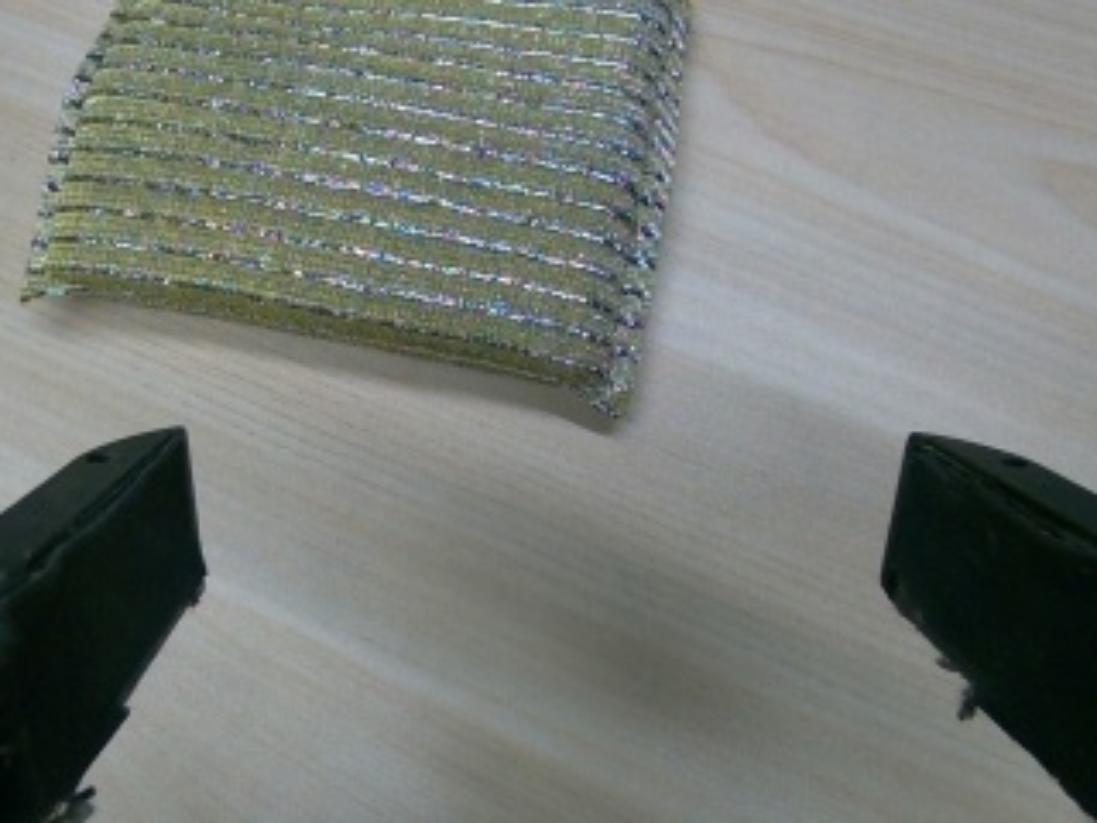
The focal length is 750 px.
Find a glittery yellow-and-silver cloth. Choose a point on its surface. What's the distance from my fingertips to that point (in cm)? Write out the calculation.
Where the fingertips would meet: at (534, 454), depth ≈ 11.2 cm
Glittery yellow-and-silver cloth: at (358, 169), depth ≈ 15.2 cm
Ahead = object depth − fingertip depth = 15.2 − 11.2 = 4.0 cm
Right of the fingertips ≈ -3.3 cm
Down from the fingertips ≈ -5.6 cm
Total distance = √(ahead² + right² + down²) = √(4.0² + (-3.3)² + (-5.6)²) = 7.6 cm
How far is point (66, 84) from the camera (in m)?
0.18
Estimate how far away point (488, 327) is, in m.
0.14
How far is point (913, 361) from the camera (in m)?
0.15
